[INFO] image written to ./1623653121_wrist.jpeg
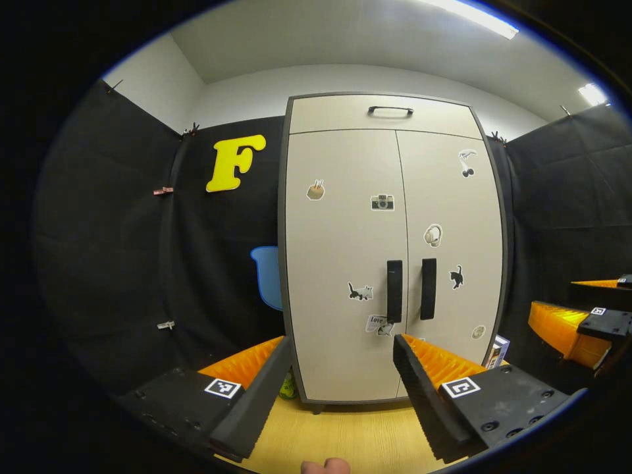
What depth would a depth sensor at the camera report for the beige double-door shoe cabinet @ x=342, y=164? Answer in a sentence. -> The beige double-door shoe cabinet @ x=342, y=164 appears at a camera distance of 17.3 inches.
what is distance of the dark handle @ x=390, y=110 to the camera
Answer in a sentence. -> The dark handle @ x=390, y=110 sits 16.9 inches from the camera.
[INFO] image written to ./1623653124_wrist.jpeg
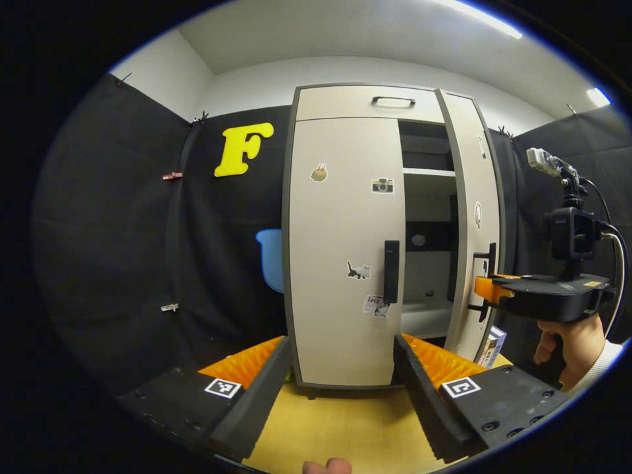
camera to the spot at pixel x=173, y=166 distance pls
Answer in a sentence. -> The distance between the camera and the spot at pixel x=173, y=166 comes out to 32.3 inches.
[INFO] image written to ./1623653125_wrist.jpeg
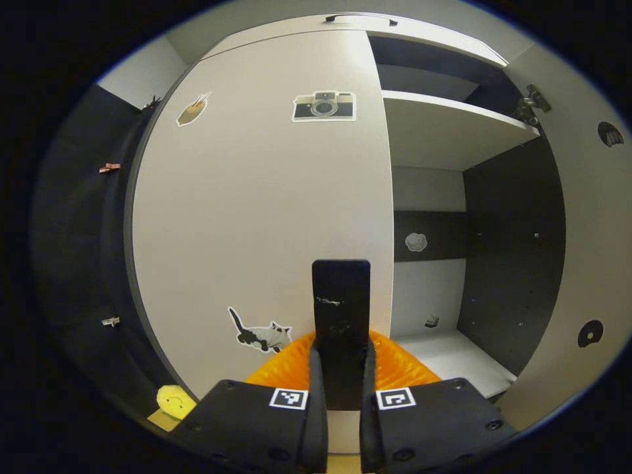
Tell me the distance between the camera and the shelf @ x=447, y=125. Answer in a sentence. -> The distance between the lens and the shelf @ x=447, y=125 is 8.3 inches.
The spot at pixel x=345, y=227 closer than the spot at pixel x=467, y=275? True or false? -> true
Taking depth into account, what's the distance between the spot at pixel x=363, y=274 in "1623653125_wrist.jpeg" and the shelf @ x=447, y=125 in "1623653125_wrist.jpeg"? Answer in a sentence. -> The 3D distance between the spot at pixel x=363, y=274 in "1623653125_wrist.jpeg" and the shelf @ x=447, y=125 in "1623653125_wrist.jpeg" comes to 10.6 inches.
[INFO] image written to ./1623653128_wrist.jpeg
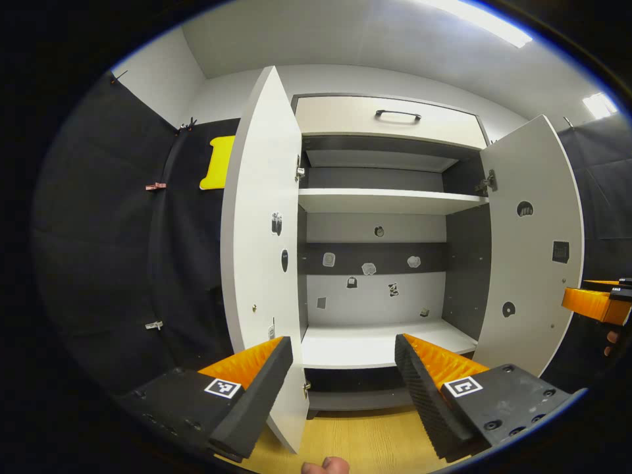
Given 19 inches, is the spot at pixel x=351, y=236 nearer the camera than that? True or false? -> true
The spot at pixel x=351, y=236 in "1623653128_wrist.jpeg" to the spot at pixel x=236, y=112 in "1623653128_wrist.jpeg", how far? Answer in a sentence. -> Going straight from the spot at pixel x=351, y=236 in "1623653128_wrist.jpeg" to the spot at pixel x=236, y=112 in "1623653128_wrist.jpeg" covers 10.1 inches.
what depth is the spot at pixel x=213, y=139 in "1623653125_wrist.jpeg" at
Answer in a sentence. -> From where the picture was taken, the spot at pixel x=213, y=139 in "1623653125_wrist.jpeg" is about 6.1 inches away.
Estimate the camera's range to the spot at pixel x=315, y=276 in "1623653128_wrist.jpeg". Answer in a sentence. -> The depth at the spot at pixel x=315, y=276 in "1623653128_wrist.jpeg" is 8.7 inches.
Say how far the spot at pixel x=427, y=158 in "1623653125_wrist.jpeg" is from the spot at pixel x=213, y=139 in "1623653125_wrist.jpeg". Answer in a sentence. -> The distance from the spot at pixel x=427, y=158 in "1623653125_wrist.jpeg" to the spot at pixel x=213, y=139 in "1623653125_wrist.jpeg" is 15.0 inches.
